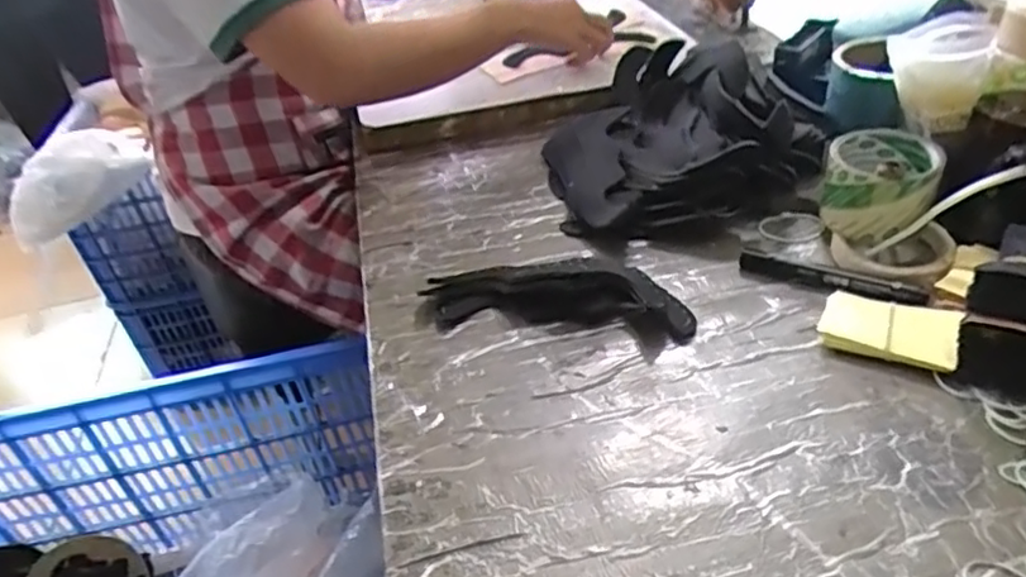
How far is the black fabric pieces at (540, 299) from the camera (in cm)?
58.7
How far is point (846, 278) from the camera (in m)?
0.585
